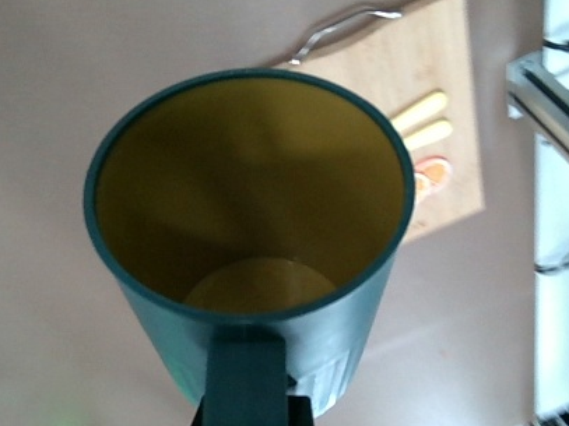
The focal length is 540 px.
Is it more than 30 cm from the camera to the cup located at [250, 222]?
No.
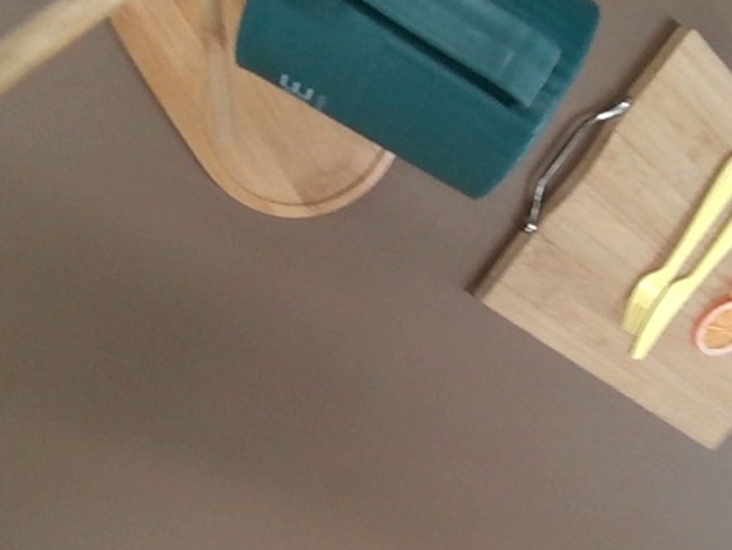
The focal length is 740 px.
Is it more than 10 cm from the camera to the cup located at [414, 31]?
Yes.
